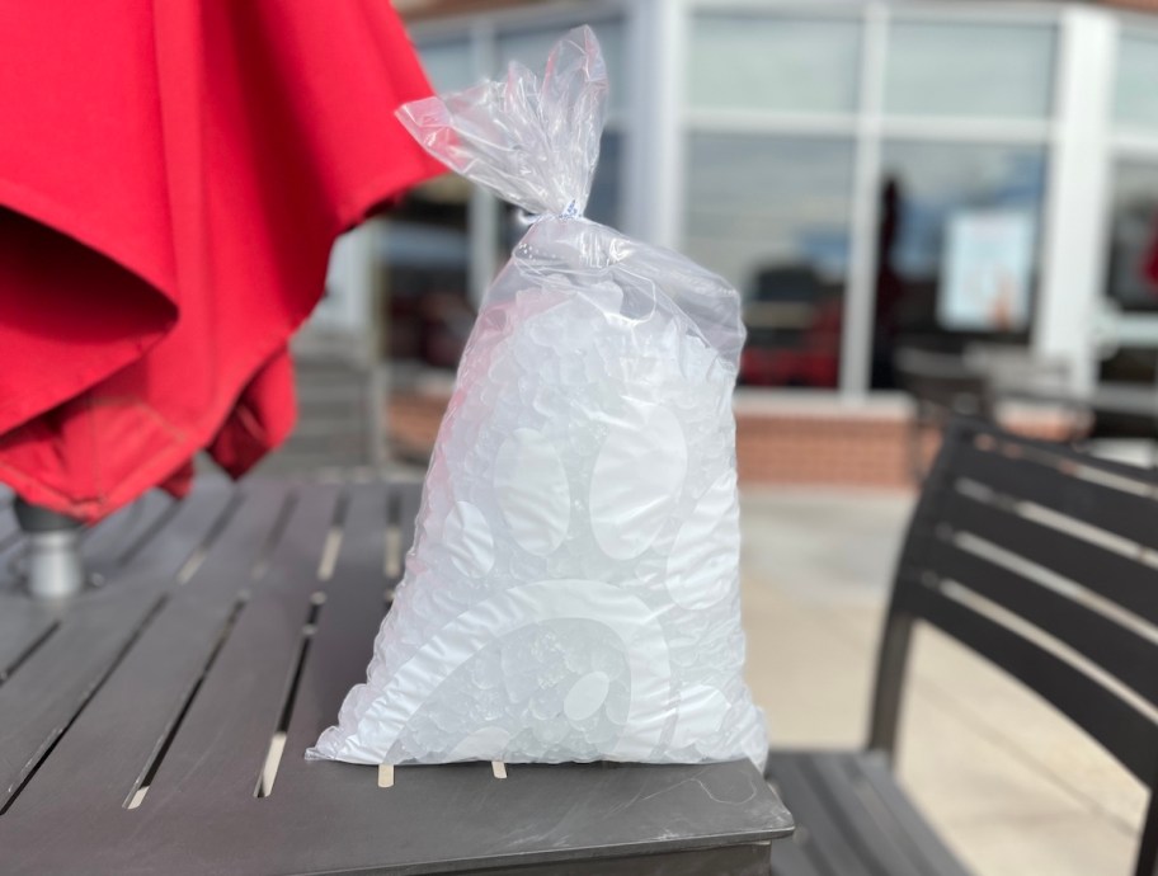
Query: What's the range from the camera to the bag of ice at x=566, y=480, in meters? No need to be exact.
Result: The bag of ice at x=566, y=480 sits about 0.89 meters away.
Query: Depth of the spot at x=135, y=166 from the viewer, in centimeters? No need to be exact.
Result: 93 centimeters, roughly.
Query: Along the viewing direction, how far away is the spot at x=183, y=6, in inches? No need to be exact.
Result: Depth: 38 inches.
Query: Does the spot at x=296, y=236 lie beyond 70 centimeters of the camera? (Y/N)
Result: Y.
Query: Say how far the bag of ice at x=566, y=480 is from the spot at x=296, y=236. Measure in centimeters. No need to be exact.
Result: Approximately 29 centimeters.
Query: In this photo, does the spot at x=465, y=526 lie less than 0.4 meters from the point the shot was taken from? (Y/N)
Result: N.
